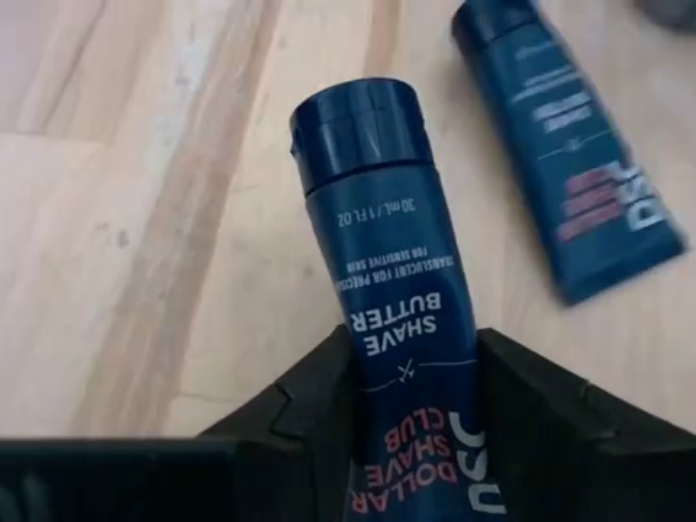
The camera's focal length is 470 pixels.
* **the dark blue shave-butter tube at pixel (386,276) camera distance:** 3.6 in
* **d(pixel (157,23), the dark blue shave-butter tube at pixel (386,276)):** 6.3 in
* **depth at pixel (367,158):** 3.6 in
